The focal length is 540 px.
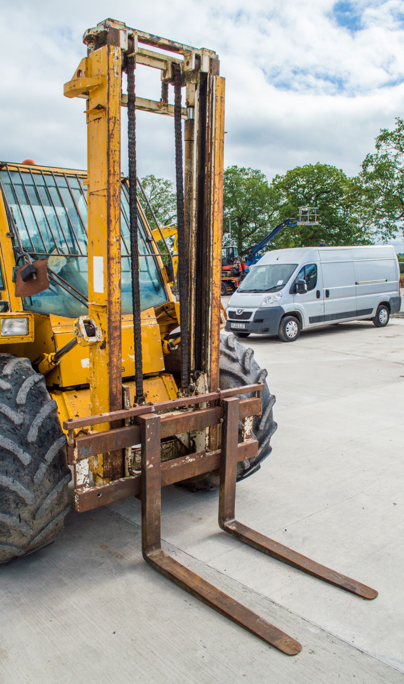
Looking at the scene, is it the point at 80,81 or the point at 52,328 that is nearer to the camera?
the point at 80,81

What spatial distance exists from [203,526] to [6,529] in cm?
135

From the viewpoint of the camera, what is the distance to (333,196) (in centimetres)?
5178

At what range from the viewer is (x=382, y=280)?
49.7 feet

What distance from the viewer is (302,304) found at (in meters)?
13.3

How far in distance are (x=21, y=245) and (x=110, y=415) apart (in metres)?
1.41

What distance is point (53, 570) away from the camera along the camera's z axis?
3115 mm

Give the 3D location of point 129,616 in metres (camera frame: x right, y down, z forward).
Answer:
(-0.36, 1.36, 2.71)

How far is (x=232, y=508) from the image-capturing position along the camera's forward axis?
3.54m

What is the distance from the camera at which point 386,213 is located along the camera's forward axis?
74.1ft

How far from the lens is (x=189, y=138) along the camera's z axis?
133 inches

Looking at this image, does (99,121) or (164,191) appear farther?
(164,191)

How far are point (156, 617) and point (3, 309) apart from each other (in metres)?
2.02

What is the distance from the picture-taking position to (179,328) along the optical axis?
13.7 feet

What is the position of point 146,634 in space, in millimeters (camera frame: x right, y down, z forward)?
(-263, 1383, 2580)

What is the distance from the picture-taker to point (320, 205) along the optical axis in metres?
51.8

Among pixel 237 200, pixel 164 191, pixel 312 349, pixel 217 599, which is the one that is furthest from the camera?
pixel 237 200

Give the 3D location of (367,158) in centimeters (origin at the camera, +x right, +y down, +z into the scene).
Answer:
(735, -813, 2414)

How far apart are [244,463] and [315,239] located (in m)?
48.7

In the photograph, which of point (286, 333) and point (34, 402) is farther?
point (286, 333)

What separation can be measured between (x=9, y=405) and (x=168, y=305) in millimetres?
1620

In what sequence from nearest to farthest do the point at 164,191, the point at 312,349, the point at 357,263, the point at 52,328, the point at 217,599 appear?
the point at 217,599
the point at 52,328
the point at 312,349
the point at 357,263
the point at 164,191

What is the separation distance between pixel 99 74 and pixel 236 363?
6.64 feet
